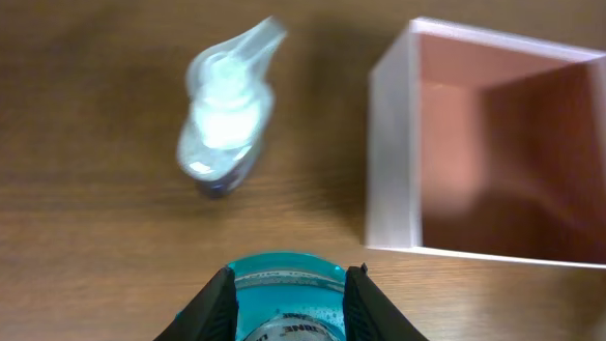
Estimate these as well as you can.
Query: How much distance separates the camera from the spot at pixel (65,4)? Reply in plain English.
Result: From the lens, the spot at pixel (65,4) is about 32.5 cm away.
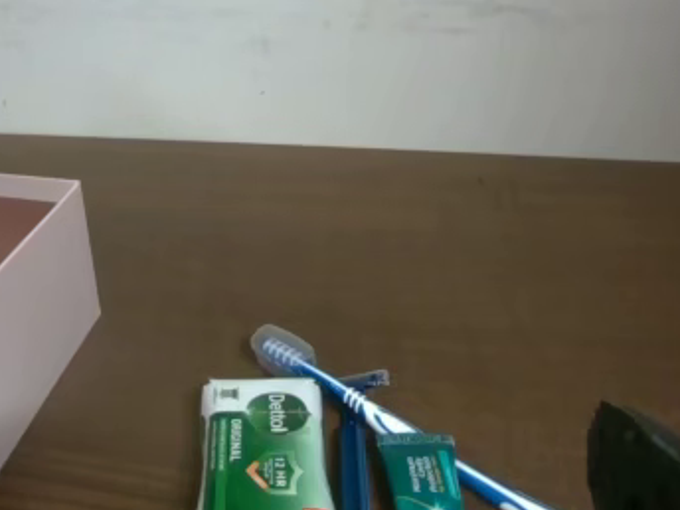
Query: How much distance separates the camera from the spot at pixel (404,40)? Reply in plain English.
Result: From the lens, the spot at pixel (404,40) is about 57.6 cm away.
